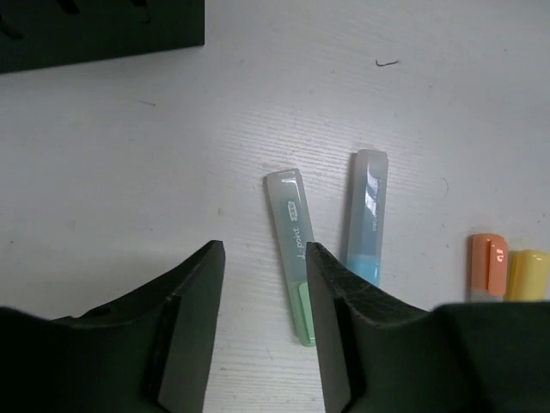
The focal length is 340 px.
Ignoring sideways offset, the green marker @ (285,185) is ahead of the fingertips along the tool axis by 70 mm.
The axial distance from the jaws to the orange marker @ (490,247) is 52 mm.
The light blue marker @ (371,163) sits 117 mm from the gripper's fingertips.
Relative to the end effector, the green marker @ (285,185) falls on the right.
